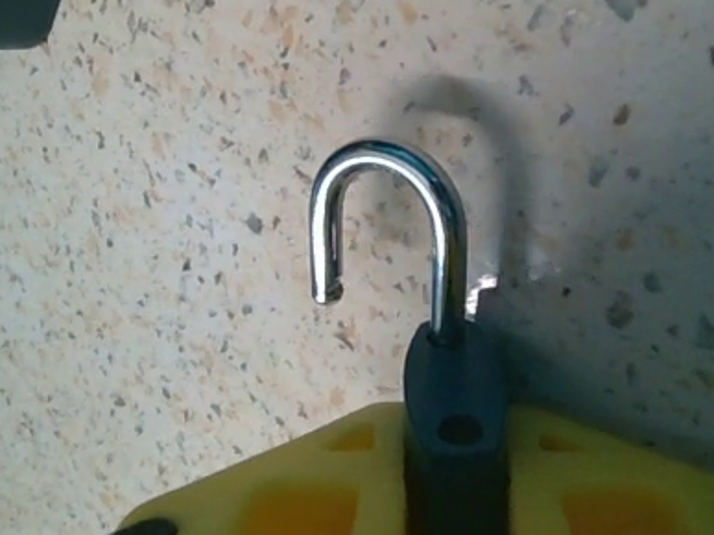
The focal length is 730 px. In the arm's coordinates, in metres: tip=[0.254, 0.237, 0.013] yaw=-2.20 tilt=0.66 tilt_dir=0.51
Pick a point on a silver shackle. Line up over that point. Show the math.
Silver shackle: at (392, 216)
Spot straight below the gripper: (481, 423)
Gap right in the picture: about -0.014 m
Gap up in the picture: about 0.027 m
Picture right, in the arm's axes = (cos(yaw), sin(yaw)) = (cos(-2.20), sin(-2.20)) = (-0.589, -0.808)
Picture up, in the arm's axes = (-sin(yaw), cos(yaw)) = (0.808, -0.589)
Move = gap right * picture right + gap up * picture up = -0.014 * (-0.589, -0.808) + 0.027 * (0.808, -0.589) = (0.030, -0.005) m
Goal = tip + move = (0.254, 0.237) + (0.030, -0.005) = (0.284, 0.232) m
Length of the move = sqrt(0.030^2 + (-0.005)^2) = 0.030 m
Lined up before moving (within 0.02 m)? 0.030 >= 0.02, so no
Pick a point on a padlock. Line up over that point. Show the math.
Padlock: at (447, 432)
Spot straight below the gripper: (481, 423)
Gap right in the picture: about 0.007 m, ignoring height (the point only appears left of the landing spot because of the viewpoint)
Gap up in the picture: about 0.009 m
Picture right, in the arm's axes = (cos(yaw), sin(yaw)) = (cos(-2.20), sin(-2.20)) = (-0.589, -0.808)
Picture up, in the arm's axes = (-sin(yaw), cos(yaw)) = (0.808, -0.589)
Move = gap right * picture right + gap up * picture up = 0.007 * (-0.589, -0.808) + 0.009 * (0.808, -0.589) = (0.003, -0.011) m
Goal = tip + move = (0.254, 0.237) + (0.003, -0.011) = (0.257, 0.226) m
Length of the move = sqrt(0.003^2 + (-0.011)^2) = 0.011 m
Lined up before moving (within 0.02 m)? 0.011 < 0.02, so yes
